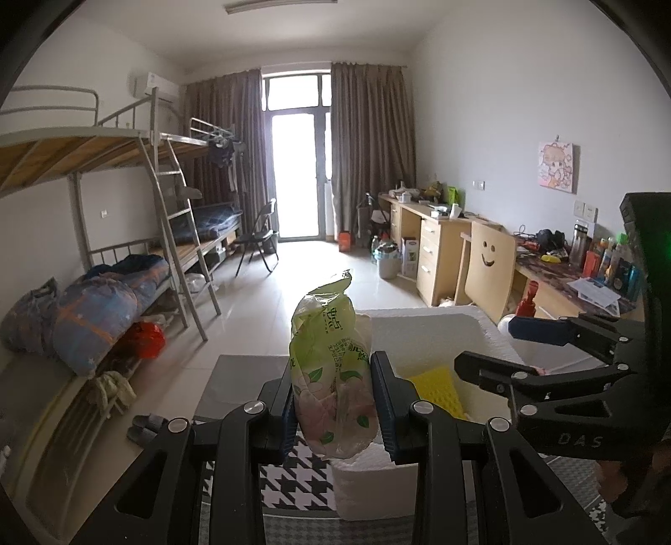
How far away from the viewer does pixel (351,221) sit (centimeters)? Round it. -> 346 centimeters
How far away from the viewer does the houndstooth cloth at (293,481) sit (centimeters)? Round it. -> 24 centimeters
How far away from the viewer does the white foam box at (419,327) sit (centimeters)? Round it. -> 26 centimeters
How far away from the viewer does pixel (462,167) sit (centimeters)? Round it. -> 208 centimeters
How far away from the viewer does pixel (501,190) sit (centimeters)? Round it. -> 157 centimeters
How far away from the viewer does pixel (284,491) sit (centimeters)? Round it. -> 22 centimeters
